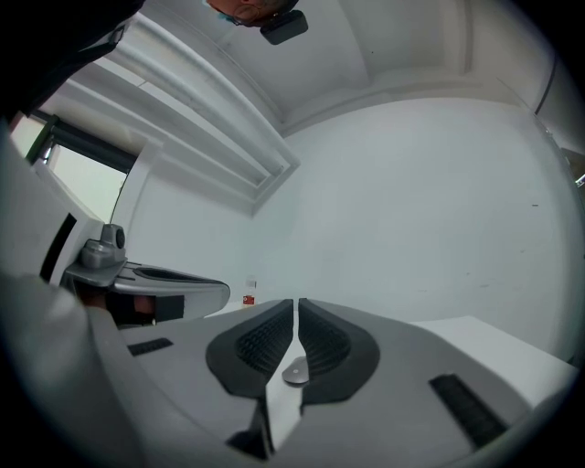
Work out how far the red label at (249, 299) is from the camera's viewpoint. Use a full sentence.
The picture puts the red label at (249, 299) at a depth of 47.4 cm.
Would the spot at (385, 263) be more than 100 cm from the camera in this shot?
no
Which is at less depth: the spot at (296, 244) or the spot at (343, 110)? Use a full sentence.
Of the two, the spot at (296, 244) and the spot at (343, 110), the one nearest the camera is the spot at (296, 244).
